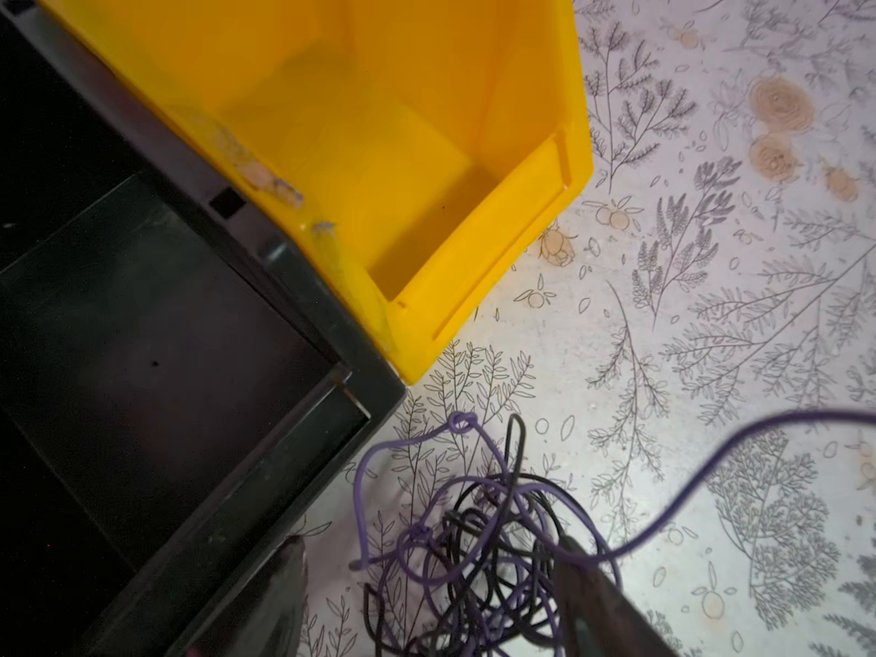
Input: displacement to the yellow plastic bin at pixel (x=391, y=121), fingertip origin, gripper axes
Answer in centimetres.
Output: left 2.3 cm, up 9.7 cm, forward 15.3 cm
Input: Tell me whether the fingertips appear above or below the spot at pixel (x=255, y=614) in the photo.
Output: above
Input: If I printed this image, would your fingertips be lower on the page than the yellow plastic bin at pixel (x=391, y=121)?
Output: yes
